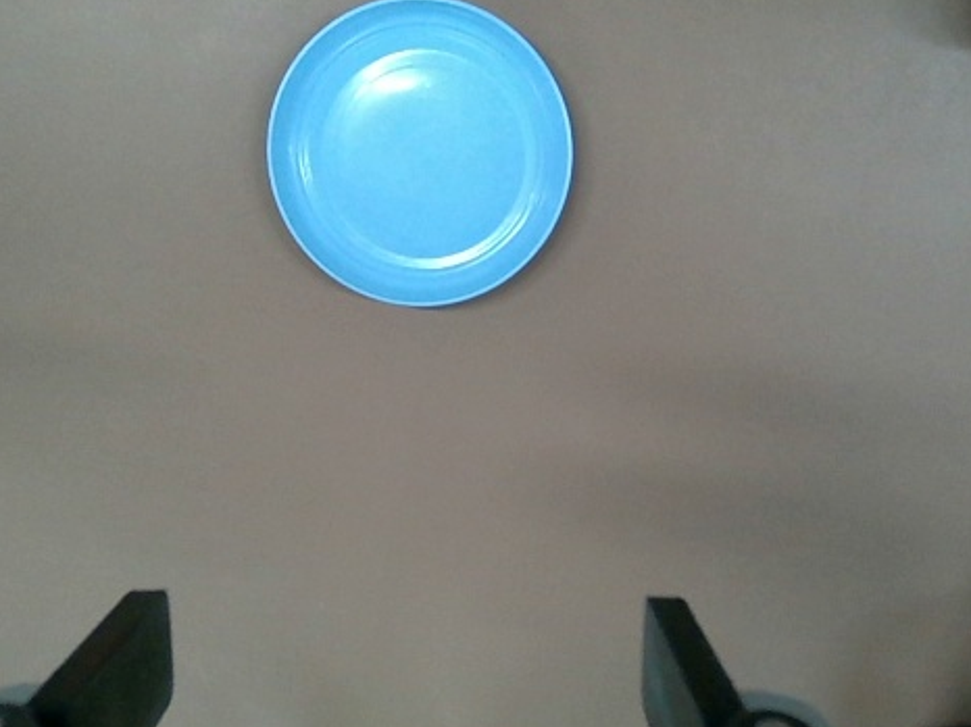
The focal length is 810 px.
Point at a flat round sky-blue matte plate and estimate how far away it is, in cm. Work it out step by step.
Pixel: (419, 151)
Edges: (265, 152), (574, 152)
Size in pixels = 574 - 265 = 309 px
Actual size ≈ 20.3 cm
Depth = focal length · actual size / size in pixels = 810 · 20.3 / 309 = 53.2 cm
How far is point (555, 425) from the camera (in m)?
0.582
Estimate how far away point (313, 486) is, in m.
0.602
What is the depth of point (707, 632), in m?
0.612
